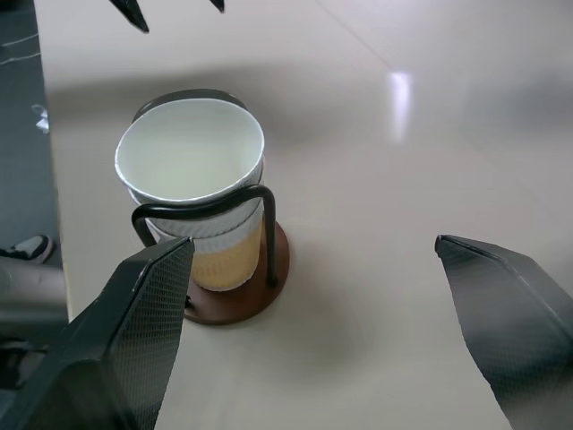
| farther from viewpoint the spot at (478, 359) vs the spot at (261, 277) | The spot at (261, 277). |
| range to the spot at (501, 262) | 7 cm. |
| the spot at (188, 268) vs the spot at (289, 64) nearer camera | The spot at (188, 268). |
